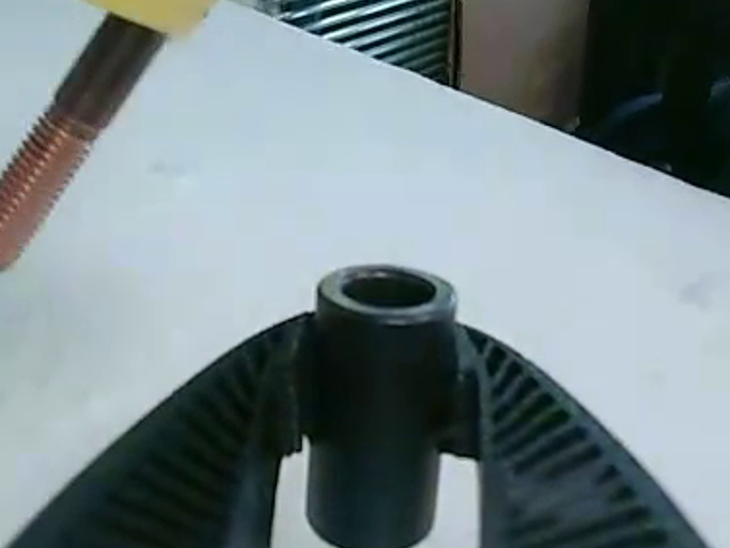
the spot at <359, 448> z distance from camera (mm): 129
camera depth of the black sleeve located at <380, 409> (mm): 126
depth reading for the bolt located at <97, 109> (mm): 150
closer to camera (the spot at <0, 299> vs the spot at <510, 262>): spot at <0, 299>
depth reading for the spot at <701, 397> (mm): 324
